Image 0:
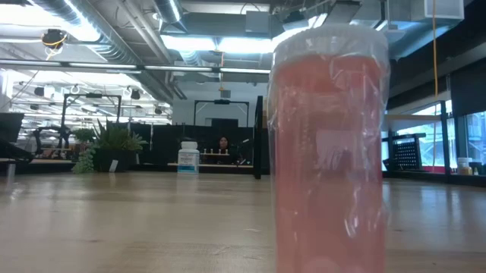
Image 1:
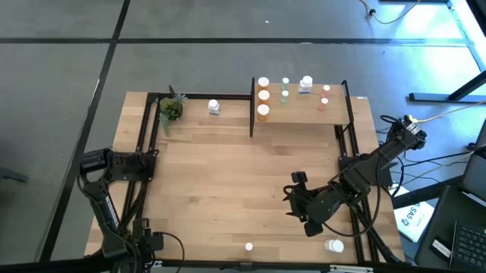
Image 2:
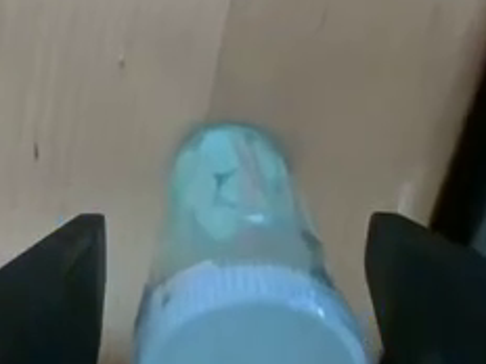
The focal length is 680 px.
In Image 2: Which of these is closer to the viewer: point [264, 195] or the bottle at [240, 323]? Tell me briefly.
The bottle at [240, 323], it seems.
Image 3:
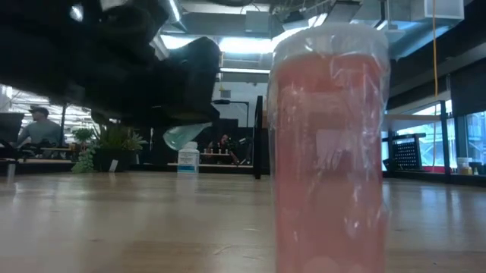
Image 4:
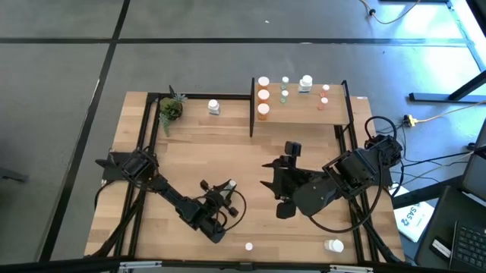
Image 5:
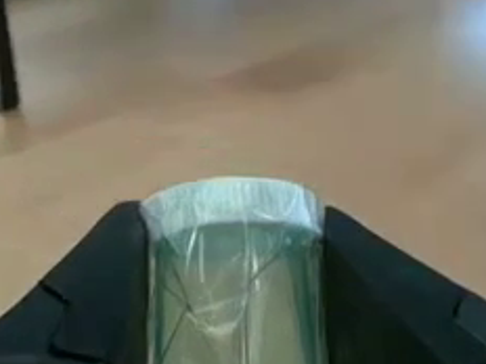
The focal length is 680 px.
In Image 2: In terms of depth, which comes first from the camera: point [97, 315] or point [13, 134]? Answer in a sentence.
It's point [97, 315].
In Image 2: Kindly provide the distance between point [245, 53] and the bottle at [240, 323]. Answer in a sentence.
I'd say 6.4cm.
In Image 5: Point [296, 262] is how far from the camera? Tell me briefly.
Around 8.9cm.
